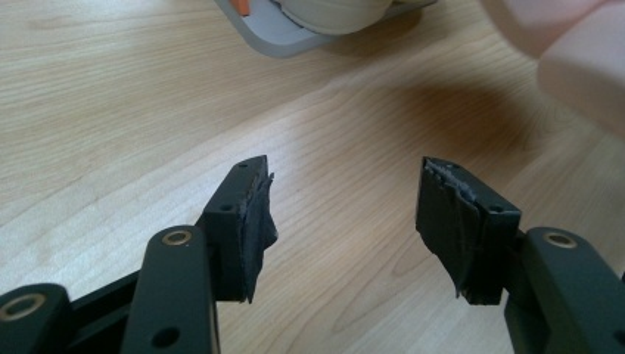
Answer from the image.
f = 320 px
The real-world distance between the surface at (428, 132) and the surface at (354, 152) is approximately 7.3 centimeters.
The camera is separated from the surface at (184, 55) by 19.6 centimeters.
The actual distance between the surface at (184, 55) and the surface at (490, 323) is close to 25.2 centimeters.
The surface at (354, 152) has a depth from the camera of 21.2 centimeters.
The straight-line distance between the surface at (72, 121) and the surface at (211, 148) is 6.7 centimeters.
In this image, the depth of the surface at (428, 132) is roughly 24.6 centimeters.
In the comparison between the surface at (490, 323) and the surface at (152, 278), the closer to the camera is the surface at (152, 278).
